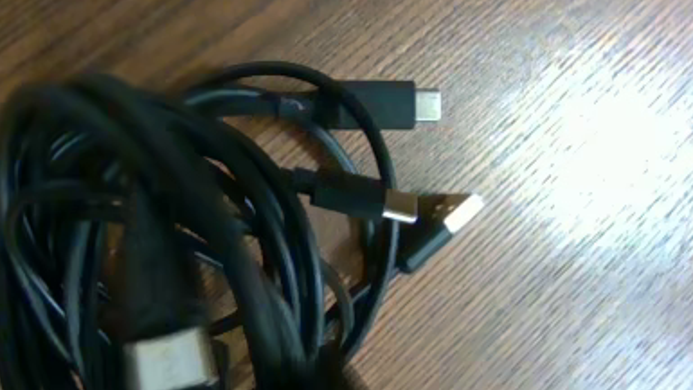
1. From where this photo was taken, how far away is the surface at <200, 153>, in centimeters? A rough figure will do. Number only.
12
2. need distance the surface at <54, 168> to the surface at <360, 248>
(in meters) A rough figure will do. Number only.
0.08
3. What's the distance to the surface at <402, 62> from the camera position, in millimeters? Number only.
167
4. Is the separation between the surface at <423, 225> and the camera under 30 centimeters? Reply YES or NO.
YES
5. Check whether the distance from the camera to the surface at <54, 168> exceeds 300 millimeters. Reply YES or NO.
NO
